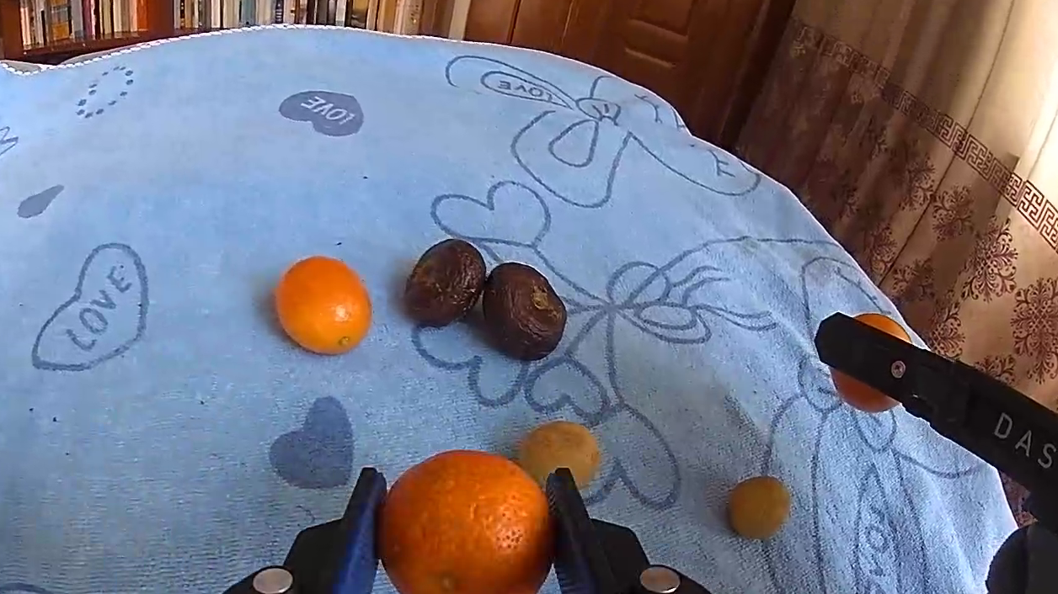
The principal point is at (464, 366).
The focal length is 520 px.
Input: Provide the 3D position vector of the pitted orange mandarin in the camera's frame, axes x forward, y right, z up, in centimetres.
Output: [9.7, 0.1, -3.7]
